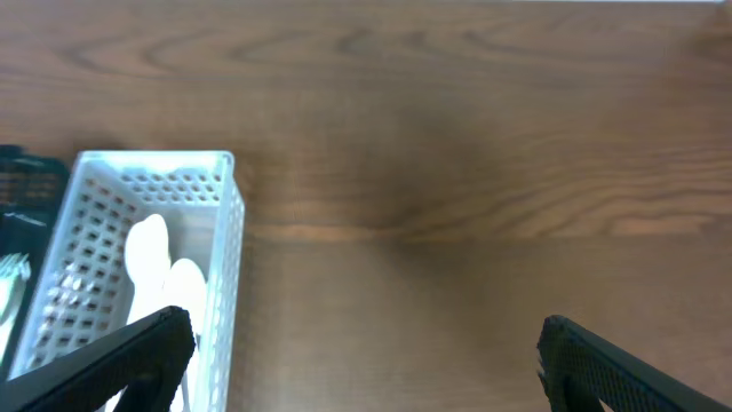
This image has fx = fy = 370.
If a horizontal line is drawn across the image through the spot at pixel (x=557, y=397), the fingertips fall above it.
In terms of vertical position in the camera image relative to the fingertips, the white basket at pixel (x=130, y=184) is further up.
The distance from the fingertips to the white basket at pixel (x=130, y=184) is 32.0 centimeters.
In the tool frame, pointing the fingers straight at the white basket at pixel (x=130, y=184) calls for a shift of 21.0 centimeters to the left and 5.1 centimeters down.
